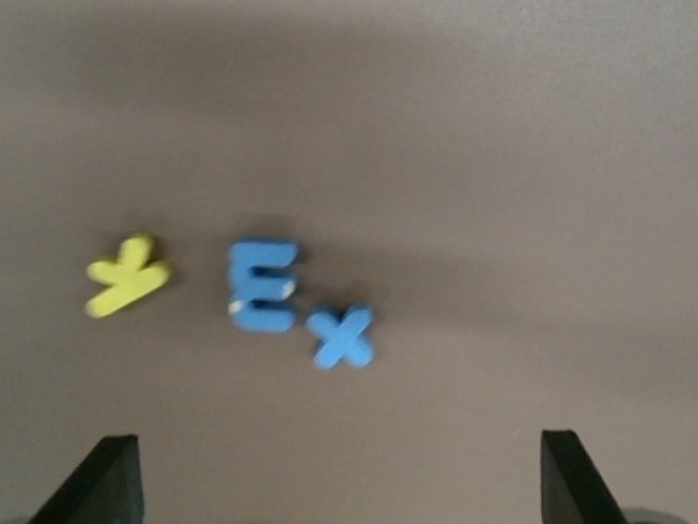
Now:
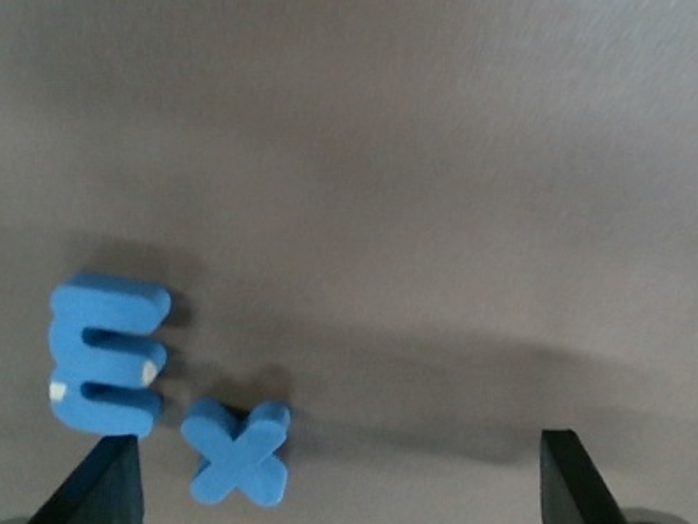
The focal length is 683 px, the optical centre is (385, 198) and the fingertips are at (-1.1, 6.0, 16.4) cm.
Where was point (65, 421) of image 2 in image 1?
[239, 324]
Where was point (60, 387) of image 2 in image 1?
[236, 304]
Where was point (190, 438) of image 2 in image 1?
[312, 329]
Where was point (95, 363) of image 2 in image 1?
[256, 287]
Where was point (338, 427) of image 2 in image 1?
[399, 314]
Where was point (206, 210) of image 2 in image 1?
[313, 192]
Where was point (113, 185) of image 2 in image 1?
[259, 182]
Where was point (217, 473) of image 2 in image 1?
[329, 349]
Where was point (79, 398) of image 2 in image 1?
[248, 309]
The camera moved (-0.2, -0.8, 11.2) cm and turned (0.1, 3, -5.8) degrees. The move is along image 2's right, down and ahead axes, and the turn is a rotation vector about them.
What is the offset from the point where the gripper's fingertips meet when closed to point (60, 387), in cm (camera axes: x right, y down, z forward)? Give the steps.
In image 1: (236, 304)
Lens distortion: small
Corrected for the turn = (236, 304) rotated by (-0.1, -3, 5.8) degrees = (188, 289)
Parallax in x = 188 - 60 = 128 px
Pixels from centre = 188 - 385 = -197 px
Depth = (focal length × move right - pixels from centre × move ahead) / parallax = (683 × (-0.2) - (-197) × 11.2) / 128 = (-136.6 - (-2206.4)) / 128 = 2069.8 / 128 = 16.2 cm
Right of the camera = (x - centre x) × depth / focal length = (60 - 385) × 16.2 / 683 = -7.7 cm
Down from the camera = (y - centre y) × depth / focal length = (387 - 198) × 16.2 / 683 = 4.5 cm
Offset = (right, down, depth) - fingertips = (-7.7, 4.5, 16.2) - (-1.1, 6.0, 16.4) = (-6.6, -1.5, -0.2) cm
Between the fingers? no
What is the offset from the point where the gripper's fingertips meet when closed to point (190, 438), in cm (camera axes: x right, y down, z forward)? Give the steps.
In image 1: (312, 329)
Lens distortion: small
Corrected for the turn = (312, 329) rotated by (-0.1, -3, 5.8) degrees = (263, 321)
Parallax in y = 321 - 438 = -117 px
Pixels from centre = 321 - 198 = 123 px
Depth = (focal length × move down - pixels from centre × move ahead) / parallax = (683 × (-0.8) - 123 × 11.2) / (-117) = (-546.4 - 1377.6) / (-117) = -1924 / (-117) = 16.4 cm
Right of the camera = (x - centre x) × depth / focal length = (190 - 385) × 16.4 / 683 = -4.7 cm
Down from the camera = (y - centre y) × depth / focal length = (438 - 198) × 16.4 / 683 = 5.8 cm
Offset = (right, down, depth) - fingertips = (-4.7, 5.8, 16.4) - (-1.1, 6.0, 16.4) = (-3.6, -0.2, 0.0) cm
Between the fingers? maybe
